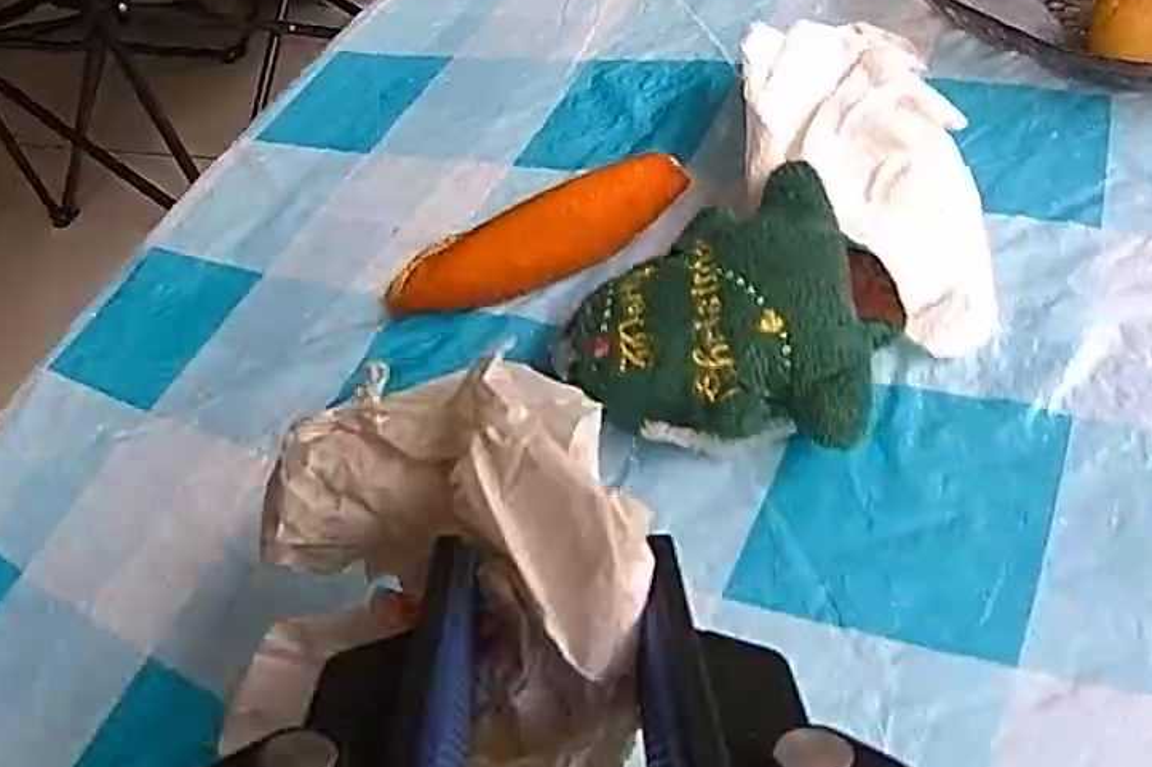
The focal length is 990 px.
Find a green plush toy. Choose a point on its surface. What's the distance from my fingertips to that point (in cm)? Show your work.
Where the fingertips would meet: at (565, 603), depth ≈ 12.9 cm
Green plush toy: at (729, 336), depth ≈ 18.3 cm
Ahead = object depth - fingertip depth = 18.3 - 12.9 = 5.4 cm
Right of the fingertips ≈ 3.1 cm
Down from the fingertips ≈ -3.6 cm
Straight-line distance = √(ahead² + right² + down²) = √(5.4² + 3.1² + (-3.6)²) = 7.2 cm
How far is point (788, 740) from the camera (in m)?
0.076
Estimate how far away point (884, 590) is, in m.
0.160
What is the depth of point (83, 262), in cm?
120.6
